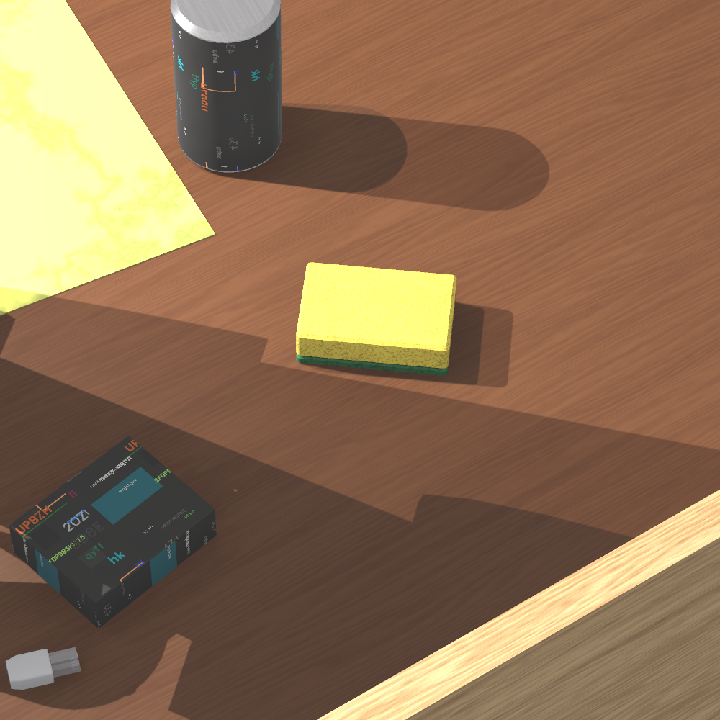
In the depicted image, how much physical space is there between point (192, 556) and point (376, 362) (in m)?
0.170

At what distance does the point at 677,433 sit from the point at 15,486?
38.3cm

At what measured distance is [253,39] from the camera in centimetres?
155.8

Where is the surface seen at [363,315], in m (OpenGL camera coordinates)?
(0.002, 0.026, -1.543)

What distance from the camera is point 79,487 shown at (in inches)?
57.55

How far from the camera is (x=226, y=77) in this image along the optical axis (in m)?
1.576

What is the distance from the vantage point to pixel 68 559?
143.1cm

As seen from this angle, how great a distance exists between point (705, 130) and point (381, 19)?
0.229 m

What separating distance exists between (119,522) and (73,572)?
0.041 m

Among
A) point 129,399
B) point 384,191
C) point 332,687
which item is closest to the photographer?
point 332,687

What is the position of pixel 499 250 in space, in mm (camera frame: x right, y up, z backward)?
(85, 67, -1611)

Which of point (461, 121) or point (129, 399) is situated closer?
point (129, 399)

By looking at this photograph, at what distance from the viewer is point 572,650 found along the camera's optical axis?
113.3cm

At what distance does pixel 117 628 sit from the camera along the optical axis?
1437mm

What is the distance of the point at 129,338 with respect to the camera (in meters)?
1.563

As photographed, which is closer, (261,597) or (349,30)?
(261,597)

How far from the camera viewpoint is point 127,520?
1.448 meters
